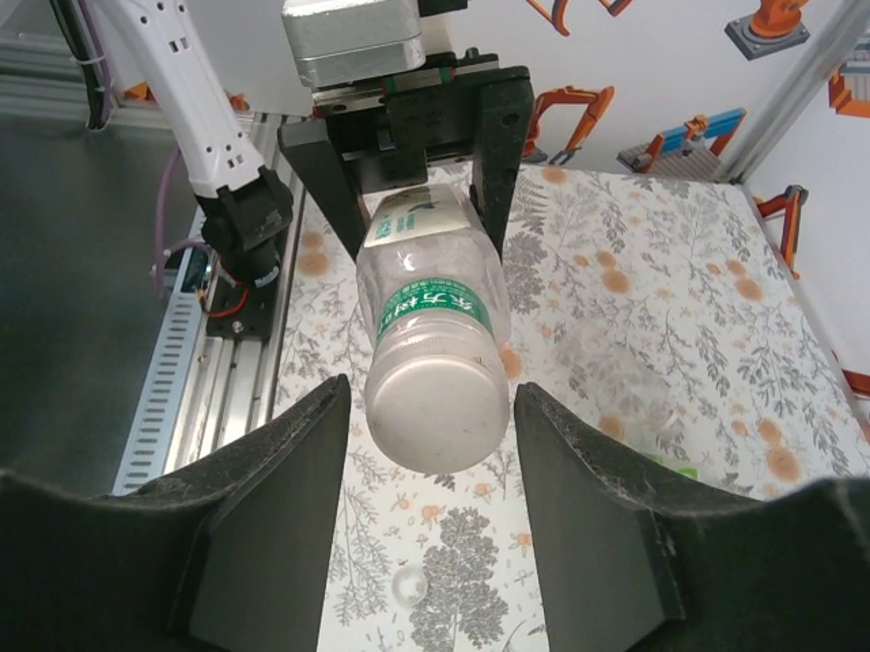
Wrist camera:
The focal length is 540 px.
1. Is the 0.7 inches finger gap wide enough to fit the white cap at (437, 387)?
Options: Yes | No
No
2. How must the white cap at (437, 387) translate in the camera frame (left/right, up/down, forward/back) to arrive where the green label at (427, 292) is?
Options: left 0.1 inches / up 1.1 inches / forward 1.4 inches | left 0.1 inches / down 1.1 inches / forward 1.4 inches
left 0.1 inches / up 1.1 inches / forward 1.4 inches
